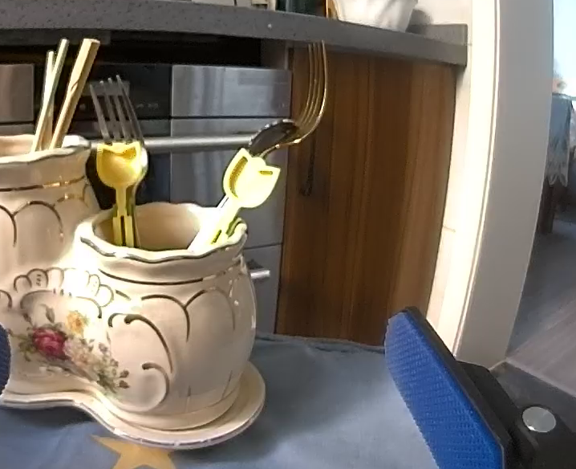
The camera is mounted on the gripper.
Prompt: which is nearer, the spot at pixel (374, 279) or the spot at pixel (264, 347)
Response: In this photo, of the spot at pixel (374, 279) and the spot at pixel (264, 347), the one closer to the camera is the spot at pixel (264, 347).

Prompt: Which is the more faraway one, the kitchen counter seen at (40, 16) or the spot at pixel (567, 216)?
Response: In terms of distance to the camera, between the kitchen counter seen at (40, 16) and the spot at pixel (567, 216) the larger belongs to the spot at pixel (567, 216).

